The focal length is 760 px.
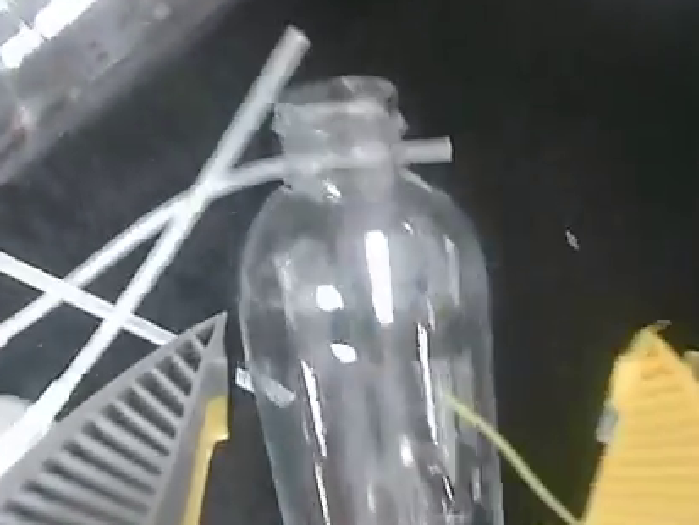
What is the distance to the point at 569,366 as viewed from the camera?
0.183 m

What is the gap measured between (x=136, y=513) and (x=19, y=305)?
0.109 meters

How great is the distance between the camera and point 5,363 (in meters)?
0.190

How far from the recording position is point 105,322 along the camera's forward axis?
0.186 meters

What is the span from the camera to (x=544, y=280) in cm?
17.8

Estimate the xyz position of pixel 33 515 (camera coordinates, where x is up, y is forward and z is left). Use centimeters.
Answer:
(-2.9, 8.9, 3.6)

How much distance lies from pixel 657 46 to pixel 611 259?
0.047m

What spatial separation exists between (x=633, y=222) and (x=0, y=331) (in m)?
0.153

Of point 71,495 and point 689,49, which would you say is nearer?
point 71,495

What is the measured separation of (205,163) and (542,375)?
9.4 cm

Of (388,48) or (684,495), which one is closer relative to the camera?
(684,495)

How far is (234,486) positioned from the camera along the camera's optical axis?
195mm

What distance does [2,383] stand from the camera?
19.2 centimetres

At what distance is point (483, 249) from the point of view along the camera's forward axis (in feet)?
0.582

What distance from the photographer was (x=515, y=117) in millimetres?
169

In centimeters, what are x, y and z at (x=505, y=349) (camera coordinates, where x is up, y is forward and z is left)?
(-2.1, 18.3, -3.7)

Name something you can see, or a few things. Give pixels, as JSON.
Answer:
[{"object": "clear topless bottle", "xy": [364, 356]}]
